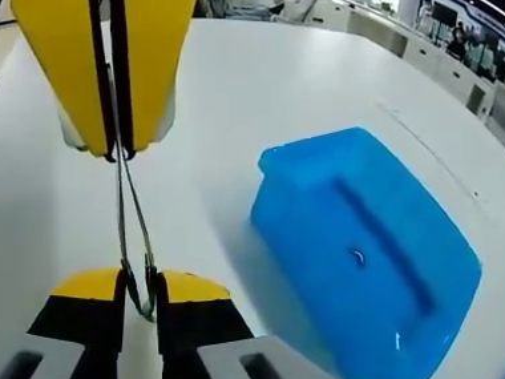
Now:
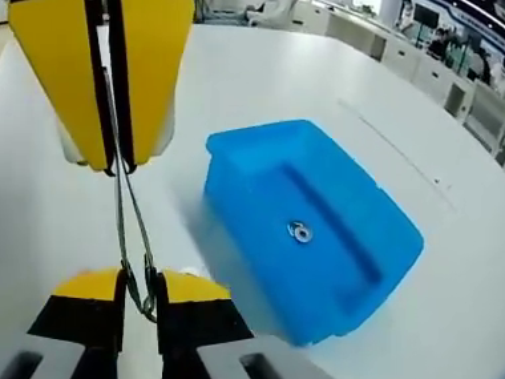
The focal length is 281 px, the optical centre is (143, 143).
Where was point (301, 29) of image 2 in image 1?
[323, 27]
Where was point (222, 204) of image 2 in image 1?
[274, 231]
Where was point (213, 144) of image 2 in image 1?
[265, 161]
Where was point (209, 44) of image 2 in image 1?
[231, 40]
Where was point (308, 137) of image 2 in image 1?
[363, 147]
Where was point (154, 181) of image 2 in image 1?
[190, 200]
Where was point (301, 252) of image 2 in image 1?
[356, 282]
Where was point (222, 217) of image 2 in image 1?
[272, 246]
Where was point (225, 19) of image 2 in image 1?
[245, 15]
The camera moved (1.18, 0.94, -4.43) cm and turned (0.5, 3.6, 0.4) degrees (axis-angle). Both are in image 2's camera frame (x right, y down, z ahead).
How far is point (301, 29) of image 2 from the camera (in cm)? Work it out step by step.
Same point in image 1: (323, 27)
Lens distortion: too large to triangulate
Estimated depth ≈ 279.2 cm
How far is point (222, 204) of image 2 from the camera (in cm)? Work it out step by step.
Same point in image 1: (274, 231)
Lens distortion: too large to triangulate
Estimated depth ≈ 20.2 cm
